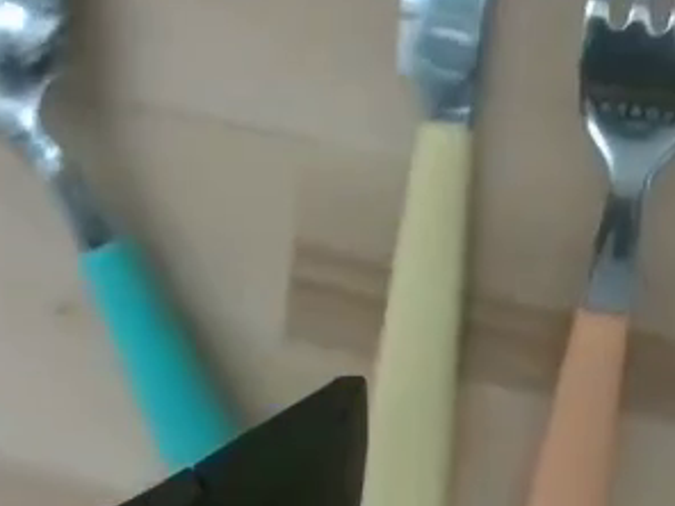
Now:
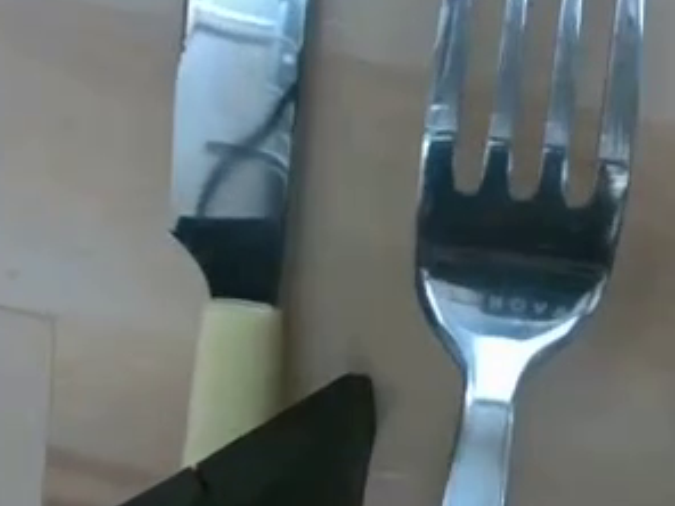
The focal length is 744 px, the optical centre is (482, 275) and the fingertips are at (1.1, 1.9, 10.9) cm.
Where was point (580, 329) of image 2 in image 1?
out of view
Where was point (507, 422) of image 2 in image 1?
[639, 218]
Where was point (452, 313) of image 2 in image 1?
[602, 134]
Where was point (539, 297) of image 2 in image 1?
[664, 122]
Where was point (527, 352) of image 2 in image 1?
[654, 163]
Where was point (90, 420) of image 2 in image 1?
[329, 220]
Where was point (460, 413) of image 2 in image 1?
[604, 208]
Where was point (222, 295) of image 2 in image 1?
[430, 119]
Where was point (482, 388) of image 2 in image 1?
[620, 189]
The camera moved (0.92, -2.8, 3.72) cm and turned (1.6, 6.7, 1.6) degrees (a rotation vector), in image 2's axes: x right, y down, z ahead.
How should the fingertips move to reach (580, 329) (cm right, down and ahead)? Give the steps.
In image 1: out of view, so can't triangulate
Depth by eye ≈ 10.3 cm
Right of the camera = (x − centre x) × depth ÷ focal length = (580 − 482) × 10.3 ÷ 744 = 1.4 cm
Down from the camera = (y − centre y) × depth ÷ focal length = (329 − 275) × 10.3 ÷ 744 = 0.7 cm
From the fingertips = (right, down, depth) − fingertips = (1.4, 0.7, 10.3) − (1.1, 1.9, 10.9) = (0.3, -1.2, -0.6) cm
Is that point where the fingertips would close? maybe
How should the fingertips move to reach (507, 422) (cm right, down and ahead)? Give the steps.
In image 1: (639, 218)
Lens distortion: small
Corrected for the turn = (639, 218) rotated by (-1.6, -6.7, -1.6) degrees = (548, 237)
Disparity in y = 237 − 422 = -185 px
Pixels from centre = 237 − 275 = -38 px
Depth = (focal length × move down − pixels from centre × move ahead) ÷ disparity = (744 × (-2.8) − (-38) × 3.72) ÷ (-185) = (-2083.2 − (-141.36)) ÷ (-185) = -1941.84 ÷ (-185) = 10.5 cm
Right of the camera = (x − centre x) × depth ÷ focal length = (507 − 482) × 10.5 ÷ 744 = 0.4 cm
Down from the camera = (y − centre y) × depth ÷ focal length = (422 − 275) × 10.5 ÷ 744 = 2.1 cm
From the fingertips = (right, down, depth) − fingertips = (0.4, 2.1, 10.5) − (1.1, 1.9, 10.9) = (-0.7, 0.2, -0.4) cm
Is that point where the fingertips would close? yes
